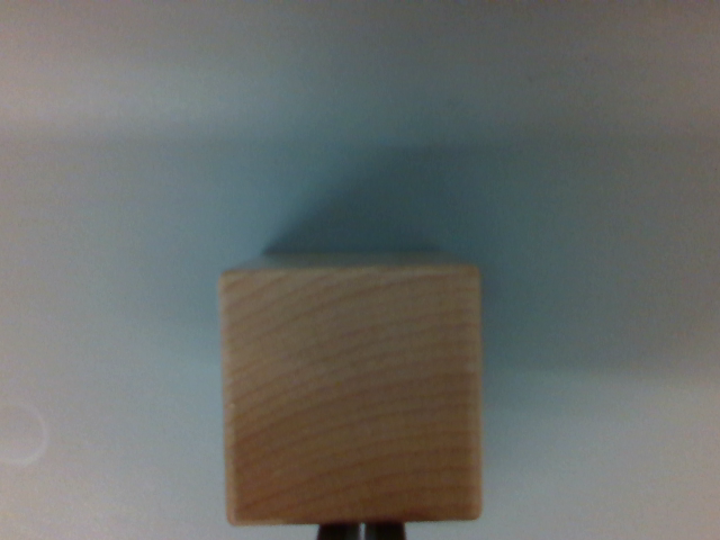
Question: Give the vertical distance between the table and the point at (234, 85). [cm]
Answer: 0.0

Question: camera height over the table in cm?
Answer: 15.3

